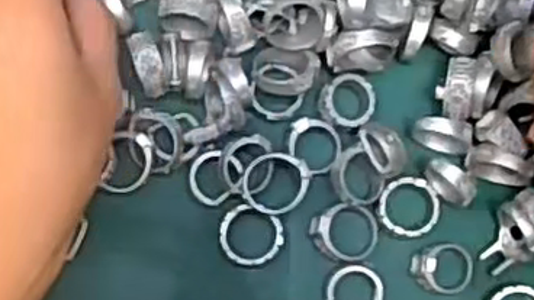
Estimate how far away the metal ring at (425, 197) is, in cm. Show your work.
Edges: (376, 207), (441, 207)
Real size ≈ 2.7 cm
Apparent size = 441 - 376 = 65 px
Focal length ≈ 910 px
Depth = focal length * real size / apparent size = 910 * 2.7 / 65 = 37.8 cm
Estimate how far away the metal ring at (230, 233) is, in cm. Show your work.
Edges: (218, 236), (285, 236)
Real size ≈ 2.9 cm
Apparent size = 285 - 218 = 67 px
Depth = focal length * real size / apparent size = 910 * 2.9 / 67 = 39.4 cm
